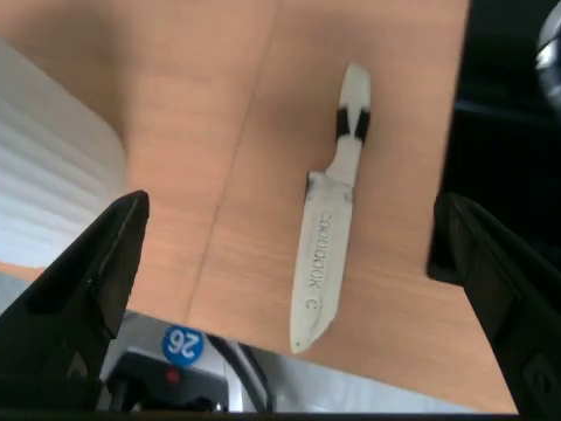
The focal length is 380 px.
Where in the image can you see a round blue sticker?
(180, 343)

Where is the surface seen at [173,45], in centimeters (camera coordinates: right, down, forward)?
(-12.2, -18.9, 42.9)

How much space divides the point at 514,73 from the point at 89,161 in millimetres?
420

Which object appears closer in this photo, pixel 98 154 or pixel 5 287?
pixel 98 154

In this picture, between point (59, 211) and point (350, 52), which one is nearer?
point (59, 211)

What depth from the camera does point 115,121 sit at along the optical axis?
40.5 centimetres

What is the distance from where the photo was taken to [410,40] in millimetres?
416

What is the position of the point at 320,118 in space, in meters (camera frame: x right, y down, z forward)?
(0.041, -0.095, 0.397)

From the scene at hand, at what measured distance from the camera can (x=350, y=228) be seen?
1.196 ft

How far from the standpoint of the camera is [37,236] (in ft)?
0.95

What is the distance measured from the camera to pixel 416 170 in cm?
37.7

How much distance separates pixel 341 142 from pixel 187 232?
173 mm

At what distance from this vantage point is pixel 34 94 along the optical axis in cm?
25.1

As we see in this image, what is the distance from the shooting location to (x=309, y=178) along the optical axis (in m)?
0.37

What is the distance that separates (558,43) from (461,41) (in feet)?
0.30

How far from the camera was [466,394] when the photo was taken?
328 mm

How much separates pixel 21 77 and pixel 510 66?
44.0 centimetres

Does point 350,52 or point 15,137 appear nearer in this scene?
point 15,137
